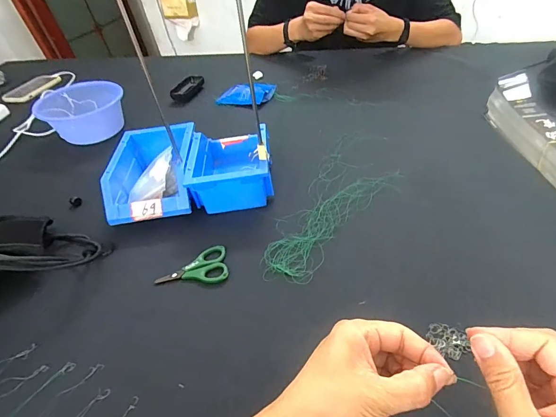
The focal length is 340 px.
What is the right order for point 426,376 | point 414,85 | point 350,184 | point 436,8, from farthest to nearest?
point 436,8 > point 414,85 > point 350,184 > point 426,376

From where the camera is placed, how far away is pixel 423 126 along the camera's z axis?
2.171 ft

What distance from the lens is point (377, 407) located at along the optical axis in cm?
21.0

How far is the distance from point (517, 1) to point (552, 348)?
192.2 centimetres

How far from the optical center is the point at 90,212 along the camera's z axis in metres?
0.644

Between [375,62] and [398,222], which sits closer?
[398,222]

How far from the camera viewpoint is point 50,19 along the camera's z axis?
218.9cm

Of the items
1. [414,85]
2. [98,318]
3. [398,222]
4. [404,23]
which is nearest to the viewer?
[98,318]

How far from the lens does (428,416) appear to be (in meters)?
0.305

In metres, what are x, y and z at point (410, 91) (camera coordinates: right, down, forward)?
(0.313, -0.276, 0.769)

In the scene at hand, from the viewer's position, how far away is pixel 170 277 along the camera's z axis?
477 millimetres

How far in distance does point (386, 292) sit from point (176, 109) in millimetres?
657

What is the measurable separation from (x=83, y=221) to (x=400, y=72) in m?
0.781

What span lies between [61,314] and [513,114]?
0.767 m

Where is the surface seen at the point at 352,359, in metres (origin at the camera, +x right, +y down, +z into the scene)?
(0.052, 0.104, 0.228)

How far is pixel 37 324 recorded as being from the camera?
0.454 metres

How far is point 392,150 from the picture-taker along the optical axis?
61.8 cm

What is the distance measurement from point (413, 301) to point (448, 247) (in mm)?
107

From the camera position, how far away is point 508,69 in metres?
0.732

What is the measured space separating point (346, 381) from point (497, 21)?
192.4 centimetres

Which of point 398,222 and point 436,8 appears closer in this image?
point 398,222

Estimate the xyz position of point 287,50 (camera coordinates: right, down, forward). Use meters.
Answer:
(0.034, -0.495, 1.066)

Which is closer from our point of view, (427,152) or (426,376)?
(426,376)
